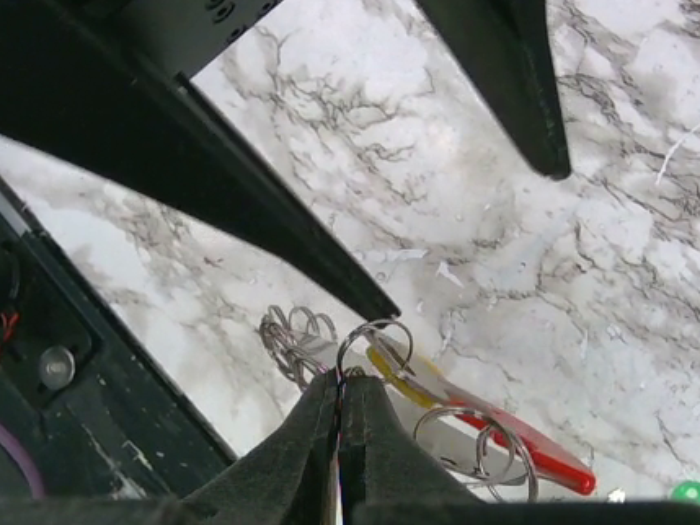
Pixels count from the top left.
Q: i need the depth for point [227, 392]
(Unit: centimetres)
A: 41
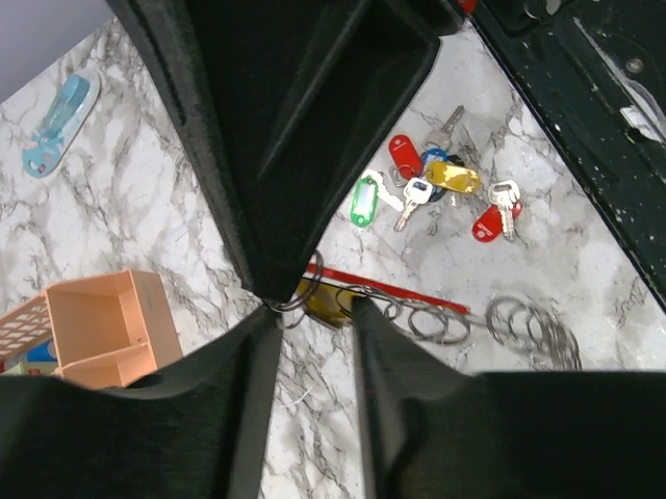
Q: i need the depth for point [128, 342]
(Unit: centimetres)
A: 46
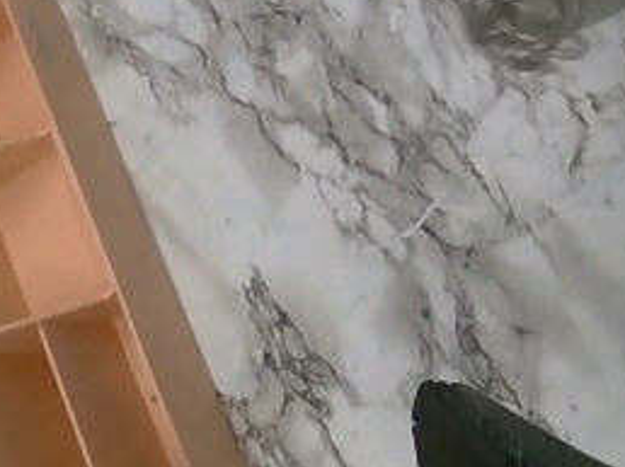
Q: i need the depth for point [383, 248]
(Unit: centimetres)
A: 38
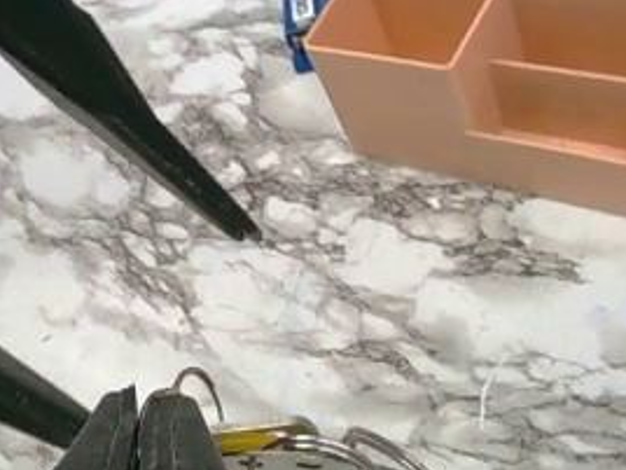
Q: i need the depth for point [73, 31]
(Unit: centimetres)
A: 17
